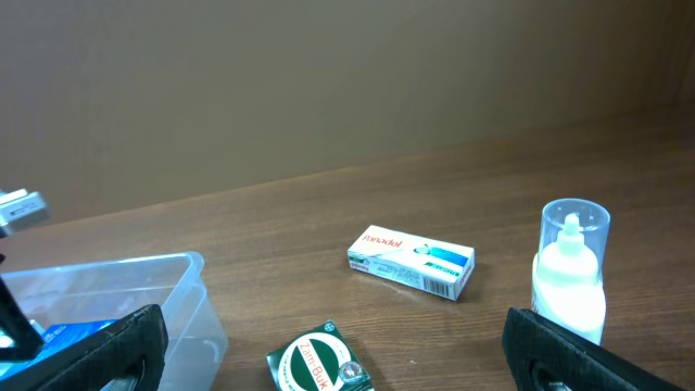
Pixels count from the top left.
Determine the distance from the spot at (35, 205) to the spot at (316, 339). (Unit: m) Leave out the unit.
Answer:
0.252
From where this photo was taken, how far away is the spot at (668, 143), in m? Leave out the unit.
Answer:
0.478
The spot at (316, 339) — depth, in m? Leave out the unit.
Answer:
0.280
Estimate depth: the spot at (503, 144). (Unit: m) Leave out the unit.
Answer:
0.580
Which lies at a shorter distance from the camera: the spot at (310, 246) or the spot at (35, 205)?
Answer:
spot at (35, 205)
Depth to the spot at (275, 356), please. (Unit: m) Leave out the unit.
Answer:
0.274
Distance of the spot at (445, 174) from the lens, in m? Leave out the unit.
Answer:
0.532
